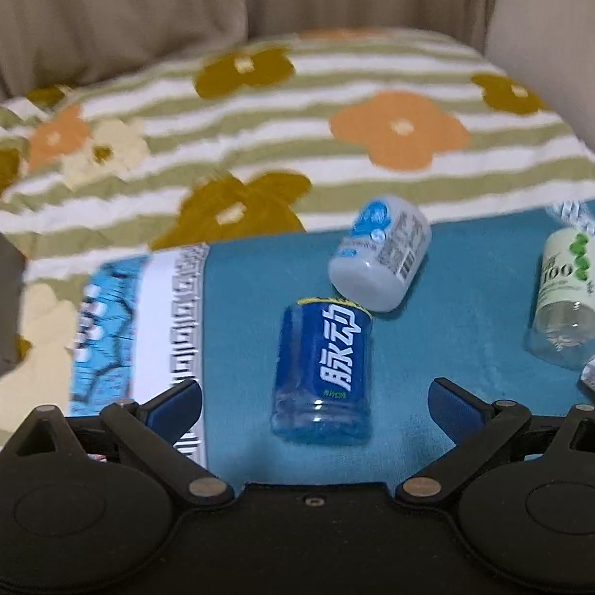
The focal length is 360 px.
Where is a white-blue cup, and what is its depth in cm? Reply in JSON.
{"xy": [378, 252], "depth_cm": 24.8}
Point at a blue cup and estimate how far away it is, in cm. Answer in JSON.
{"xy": [322, 371], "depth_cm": 20.7}
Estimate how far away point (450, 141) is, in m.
0.660
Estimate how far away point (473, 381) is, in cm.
26.0
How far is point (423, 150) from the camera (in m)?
0.651
